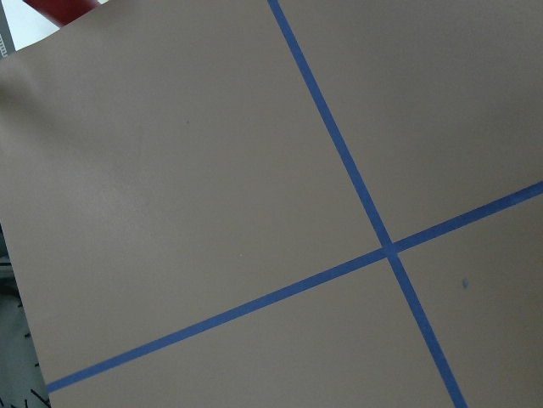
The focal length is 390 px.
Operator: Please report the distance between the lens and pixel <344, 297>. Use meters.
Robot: 0.375
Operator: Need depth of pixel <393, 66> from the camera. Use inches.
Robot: 15.5
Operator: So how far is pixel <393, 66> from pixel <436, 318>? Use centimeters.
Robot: 24.5
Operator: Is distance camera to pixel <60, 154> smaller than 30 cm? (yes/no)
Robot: no
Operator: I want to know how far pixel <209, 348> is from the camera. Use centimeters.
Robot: 39.7
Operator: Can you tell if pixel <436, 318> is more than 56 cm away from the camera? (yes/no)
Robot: no
